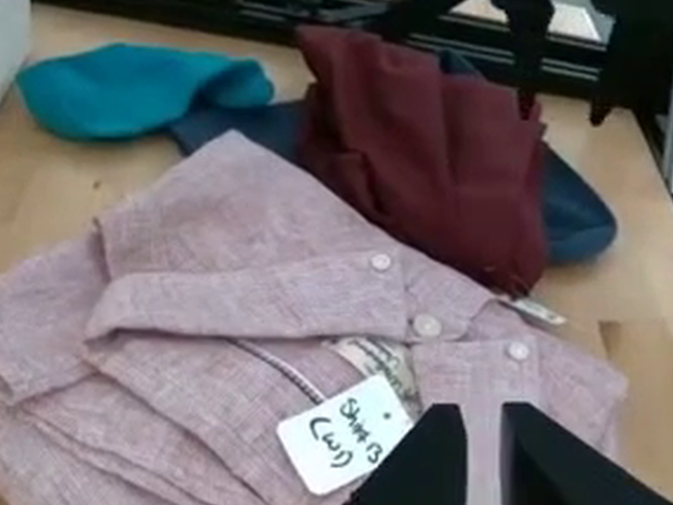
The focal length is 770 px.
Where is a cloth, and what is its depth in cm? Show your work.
Pixel: (105, 95)
Edge pixels: (31, 112), (254, 59)
Size in pixels = sqrt((254 - 31)**2 + (112 - 59)**2) = 229 px
Physical size ~ 13.6 cm
Distance = focal length * physical size / size in pixels = 770 * 13.6 / 229 = 45.7 cm
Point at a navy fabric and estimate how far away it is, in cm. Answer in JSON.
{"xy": [577, 215], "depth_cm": 49.4}
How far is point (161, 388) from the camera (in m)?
0.294
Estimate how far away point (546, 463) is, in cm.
8.4
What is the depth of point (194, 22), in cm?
57.2
